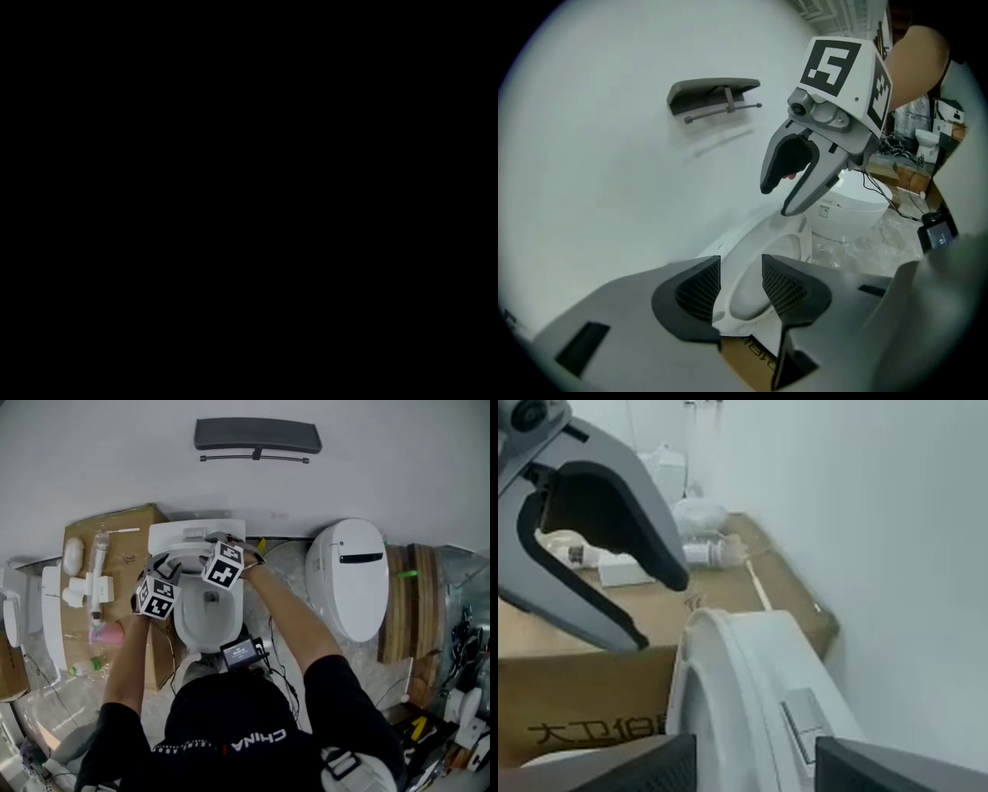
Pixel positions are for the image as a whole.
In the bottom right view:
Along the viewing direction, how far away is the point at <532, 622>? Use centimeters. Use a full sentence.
The depth of the point at <532, 622> is 42.4 cm.

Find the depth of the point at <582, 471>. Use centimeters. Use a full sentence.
Along the camera's viewing axis, the point at <582, 471> is 13.0 cm out.

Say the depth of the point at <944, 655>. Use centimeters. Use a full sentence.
The camera sees the point at <944, 655> at a depth of 28.2 cm.

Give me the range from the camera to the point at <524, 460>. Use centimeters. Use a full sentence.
The point at <524, 460> lies at roughly 10.9 cm from the camera.

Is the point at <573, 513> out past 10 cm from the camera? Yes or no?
yes

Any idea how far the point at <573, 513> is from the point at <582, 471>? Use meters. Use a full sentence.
Measured in 3D, the distance from the point at <573, 513> to the point at <582, 471> is 0.049 m.

